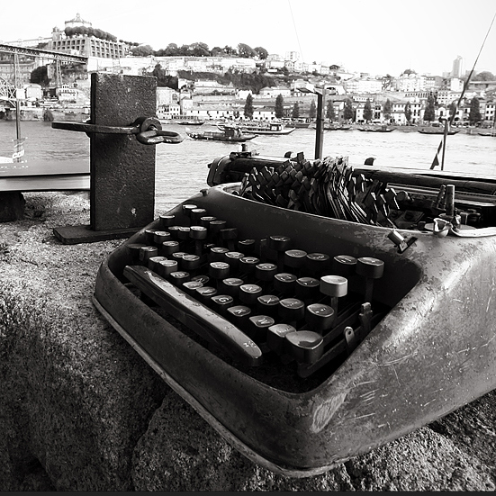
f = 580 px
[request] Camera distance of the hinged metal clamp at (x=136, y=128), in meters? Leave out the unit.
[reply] 0.733
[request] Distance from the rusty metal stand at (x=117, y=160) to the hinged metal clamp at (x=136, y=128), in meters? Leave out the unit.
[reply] 0.058
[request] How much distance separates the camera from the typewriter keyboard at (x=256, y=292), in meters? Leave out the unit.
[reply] 0.424
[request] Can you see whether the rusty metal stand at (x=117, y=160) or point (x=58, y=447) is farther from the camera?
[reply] rusty metal stand at (x=117, y=160)
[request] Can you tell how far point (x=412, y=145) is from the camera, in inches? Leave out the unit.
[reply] 32.3
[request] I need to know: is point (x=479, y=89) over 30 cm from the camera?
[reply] Yes.
